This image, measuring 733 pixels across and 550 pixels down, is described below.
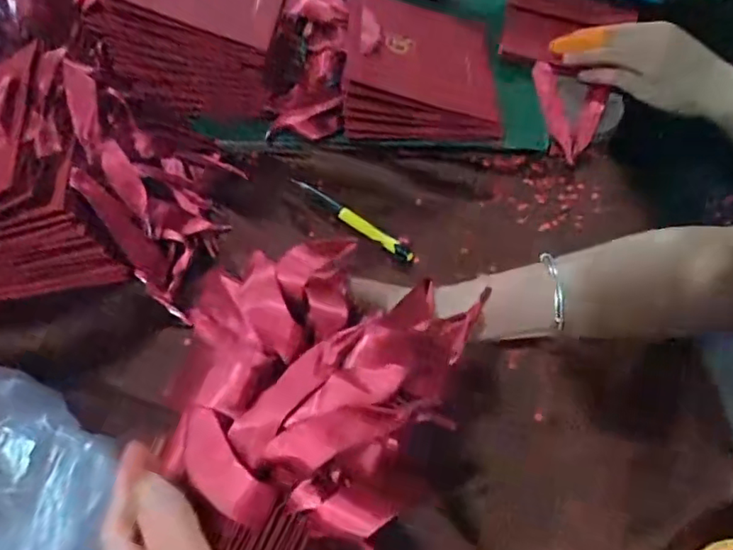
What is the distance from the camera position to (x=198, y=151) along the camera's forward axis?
1.602ft

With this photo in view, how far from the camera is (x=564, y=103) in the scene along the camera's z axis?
53.2 cm

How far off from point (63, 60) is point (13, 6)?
7.04 inches

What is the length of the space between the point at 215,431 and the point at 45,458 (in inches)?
4.84

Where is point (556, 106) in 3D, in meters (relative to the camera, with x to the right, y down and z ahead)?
(0.180, -0.159, 0.533)

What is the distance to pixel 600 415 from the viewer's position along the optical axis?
0.382 metres

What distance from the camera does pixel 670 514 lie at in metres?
0.344

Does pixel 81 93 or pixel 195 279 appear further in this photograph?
pixel 195 279

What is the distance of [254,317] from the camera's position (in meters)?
0.246

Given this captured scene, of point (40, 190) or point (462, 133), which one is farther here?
point (462, 133)

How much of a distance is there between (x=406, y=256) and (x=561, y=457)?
0.618 ft

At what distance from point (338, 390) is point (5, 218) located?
0.959 ft

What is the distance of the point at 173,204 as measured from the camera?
44.8cm

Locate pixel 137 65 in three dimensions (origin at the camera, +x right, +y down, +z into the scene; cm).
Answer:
(-20.4, -18.7, 50.4)

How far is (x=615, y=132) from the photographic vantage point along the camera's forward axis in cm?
52.4

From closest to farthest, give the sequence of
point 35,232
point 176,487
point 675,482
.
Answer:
point 176,487, point 675,482, point 35,232

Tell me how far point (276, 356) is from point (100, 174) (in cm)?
24.4

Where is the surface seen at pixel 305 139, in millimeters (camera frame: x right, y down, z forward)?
(-56, -124, 516)

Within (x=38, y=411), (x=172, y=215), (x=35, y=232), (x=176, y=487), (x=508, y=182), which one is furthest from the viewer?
(x=508, y=182)

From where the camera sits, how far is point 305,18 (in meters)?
0.537

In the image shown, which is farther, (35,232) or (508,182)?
(508,182)

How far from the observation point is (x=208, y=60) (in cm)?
49.3

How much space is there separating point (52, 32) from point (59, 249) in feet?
0.880
